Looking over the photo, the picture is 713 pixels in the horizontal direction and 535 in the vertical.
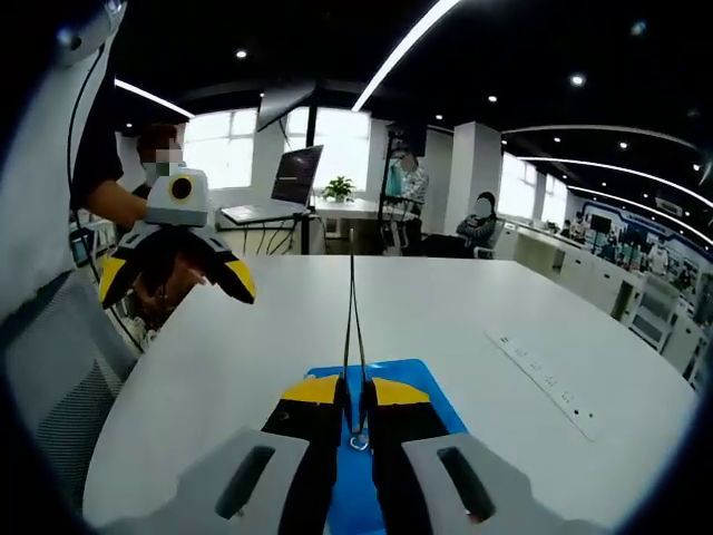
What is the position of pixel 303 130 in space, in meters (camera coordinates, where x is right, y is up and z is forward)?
(-1.000, 2.607, 3.703)

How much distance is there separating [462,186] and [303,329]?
4206mm

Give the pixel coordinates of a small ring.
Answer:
(359, 446)

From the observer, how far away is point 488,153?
334.9 cm

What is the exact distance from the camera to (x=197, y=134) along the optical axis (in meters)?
3.212

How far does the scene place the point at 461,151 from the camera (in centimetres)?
359.5

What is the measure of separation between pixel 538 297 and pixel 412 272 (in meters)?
0.406

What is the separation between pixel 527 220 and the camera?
4.315 meters

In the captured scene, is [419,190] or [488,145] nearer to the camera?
[419,190]

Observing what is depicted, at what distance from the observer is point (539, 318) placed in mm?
429

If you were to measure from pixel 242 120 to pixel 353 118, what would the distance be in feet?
7.016

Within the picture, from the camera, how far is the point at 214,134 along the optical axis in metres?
3.322

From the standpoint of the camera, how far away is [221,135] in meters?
3.375

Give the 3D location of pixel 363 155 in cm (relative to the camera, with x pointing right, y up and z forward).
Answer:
(11.1, 217.0, 399.8)

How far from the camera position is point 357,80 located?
2.661m

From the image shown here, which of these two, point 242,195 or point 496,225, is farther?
point 242,195

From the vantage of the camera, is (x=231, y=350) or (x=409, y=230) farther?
(x=409, y=230)

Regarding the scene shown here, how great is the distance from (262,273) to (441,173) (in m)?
4.623
